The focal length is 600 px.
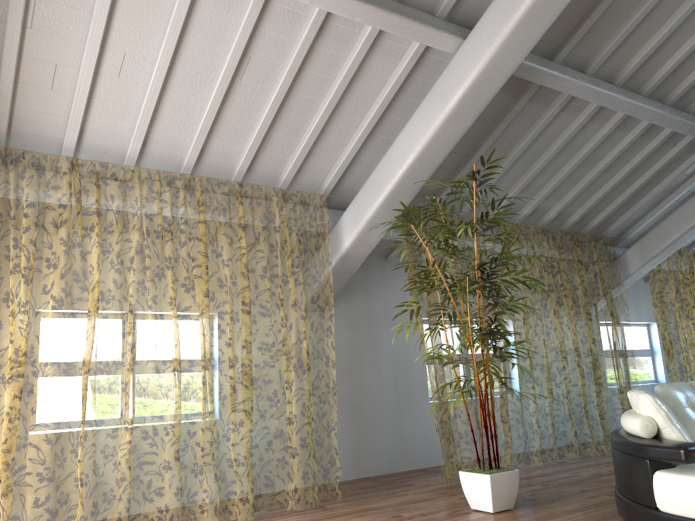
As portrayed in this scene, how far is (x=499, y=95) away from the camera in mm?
5171

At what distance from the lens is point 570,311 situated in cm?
1418

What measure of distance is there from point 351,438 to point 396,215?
7.73 feet

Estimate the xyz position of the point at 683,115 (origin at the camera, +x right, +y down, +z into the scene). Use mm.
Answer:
(3313, -1428, 5930)

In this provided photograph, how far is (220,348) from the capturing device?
35.0 feet

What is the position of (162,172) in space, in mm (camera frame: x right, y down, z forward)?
(-3511, -1669, 11427)

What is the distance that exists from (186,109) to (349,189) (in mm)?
1774

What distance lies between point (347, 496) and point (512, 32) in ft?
12.4

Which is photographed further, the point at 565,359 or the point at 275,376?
the point at 565,359

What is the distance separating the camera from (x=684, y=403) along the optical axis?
4.36m

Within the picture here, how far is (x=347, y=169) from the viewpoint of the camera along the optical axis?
5362 millimetres

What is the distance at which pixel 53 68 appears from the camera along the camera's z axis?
3782 mm

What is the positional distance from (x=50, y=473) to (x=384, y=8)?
9.87 meters

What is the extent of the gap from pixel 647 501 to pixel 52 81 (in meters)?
4.35

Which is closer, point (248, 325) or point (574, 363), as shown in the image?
point (574, 363)

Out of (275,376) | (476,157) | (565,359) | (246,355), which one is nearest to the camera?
(476,157)

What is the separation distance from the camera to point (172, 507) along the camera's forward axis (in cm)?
993

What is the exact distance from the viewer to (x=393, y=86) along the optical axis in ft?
15.3

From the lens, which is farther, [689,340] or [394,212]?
[689,340]

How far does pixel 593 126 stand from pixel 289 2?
11.4 ft

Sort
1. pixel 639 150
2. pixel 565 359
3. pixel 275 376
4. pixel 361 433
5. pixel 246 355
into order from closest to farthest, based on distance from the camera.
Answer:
pixel 361 433, pixel 639 150, pixel 275 376, pixel 565 359, pixel 246 355

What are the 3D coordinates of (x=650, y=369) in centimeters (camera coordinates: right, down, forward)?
(472, 170, 937)

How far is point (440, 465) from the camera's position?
6.52m
